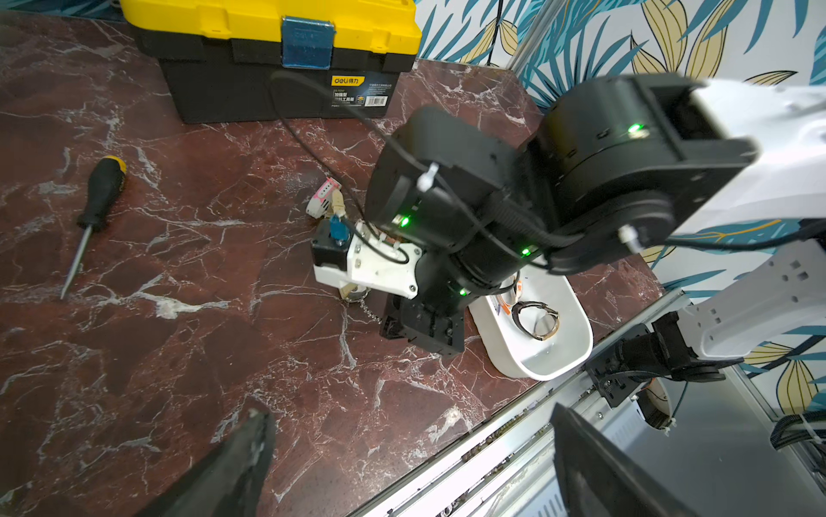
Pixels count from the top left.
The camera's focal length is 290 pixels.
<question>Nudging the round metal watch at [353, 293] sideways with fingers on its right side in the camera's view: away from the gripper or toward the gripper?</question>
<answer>away from the gripper</answer>
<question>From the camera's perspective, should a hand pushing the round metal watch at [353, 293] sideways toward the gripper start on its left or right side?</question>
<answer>left</answer>
